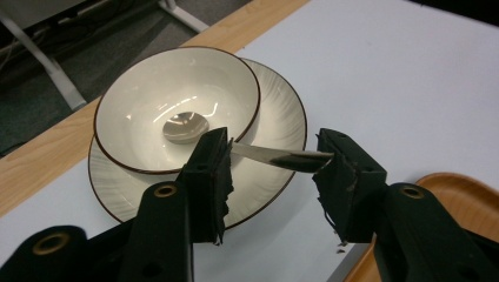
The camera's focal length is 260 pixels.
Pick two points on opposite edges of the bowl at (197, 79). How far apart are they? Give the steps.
Real size ~ 11.3 cm
Edges: (100, 146), (250, 69)
Size in the image = sqrt((250 - 100)**2 + (146 - 69)**2) = 169 px
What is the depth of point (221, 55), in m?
0.20
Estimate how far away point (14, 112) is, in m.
1.24
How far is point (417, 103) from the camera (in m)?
0.24
